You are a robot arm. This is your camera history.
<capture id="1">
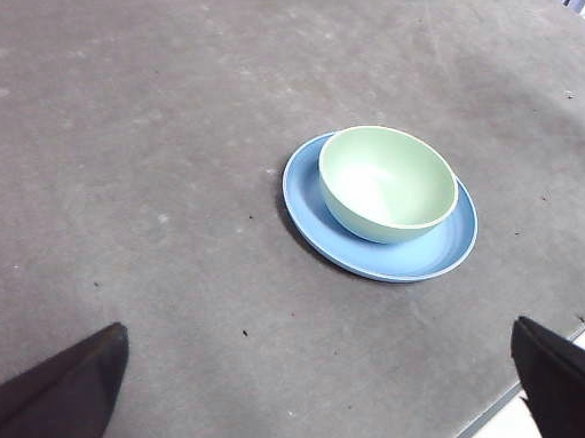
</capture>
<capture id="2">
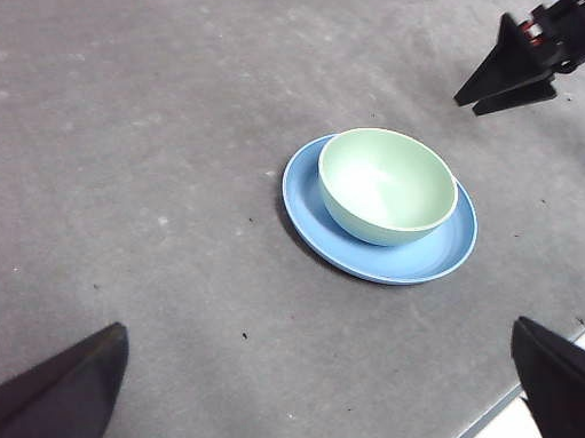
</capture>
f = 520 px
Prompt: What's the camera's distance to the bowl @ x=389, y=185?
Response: 54.2 cm.

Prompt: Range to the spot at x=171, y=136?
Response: 55.4 cm.

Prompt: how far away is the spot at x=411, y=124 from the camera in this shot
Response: 64.6 cm.

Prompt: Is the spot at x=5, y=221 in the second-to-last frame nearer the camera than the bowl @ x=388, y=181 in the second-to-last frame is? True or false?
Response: True.

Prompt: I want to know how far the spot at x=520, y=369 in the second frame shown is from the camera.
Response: 11.5 cm.

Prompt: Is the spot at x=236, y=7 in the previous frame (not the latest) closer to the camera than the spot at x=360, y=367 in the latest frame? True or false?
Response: False.

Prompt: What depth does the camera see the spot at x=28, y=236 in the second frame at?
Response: 44.5 cm.

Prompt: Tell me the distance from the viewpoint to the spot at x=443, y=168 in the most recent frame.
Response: 50.8 cm.

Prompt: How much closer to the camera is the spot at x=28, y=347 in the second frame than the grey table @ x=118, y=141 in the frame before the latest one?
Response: 14.8 cm.

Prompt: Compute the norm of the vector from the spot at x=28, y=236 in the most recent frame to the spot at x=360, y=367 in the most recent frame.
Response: 29.3 cm.

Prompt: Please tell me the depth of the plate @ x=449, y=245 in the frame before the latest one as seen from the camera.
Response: 50.1 cm.

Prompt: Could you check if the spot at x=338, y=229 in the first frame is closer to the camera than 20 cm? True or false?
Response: False.

